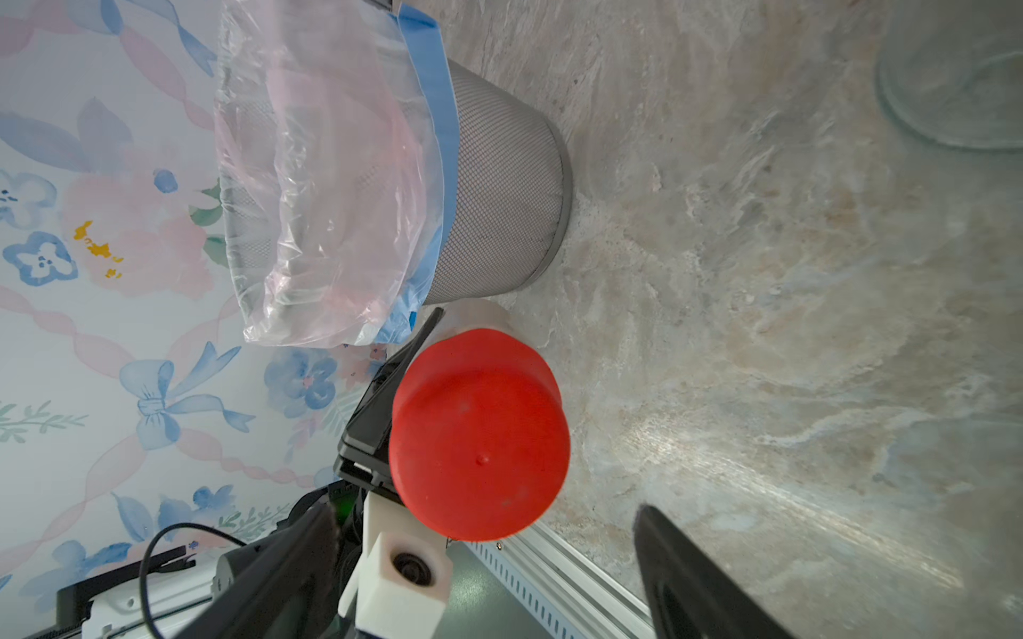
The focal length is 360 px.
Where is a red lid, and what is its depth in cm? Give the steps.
Pixel: (481, 449)
Endpoints: (389, 456), (564, 416)
Apparent size = √((564 − 389)² + (456 − 416)²) = 180 px
True size ≈ 5.9 cm
Distance from the camera = focal length × true size / apparent size = 360 × 5.9 / 180 = 11.8 cm
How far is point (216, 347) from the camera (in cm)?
60.2
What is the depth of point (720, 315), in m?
0.29
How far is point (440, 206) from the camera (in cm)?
25.7
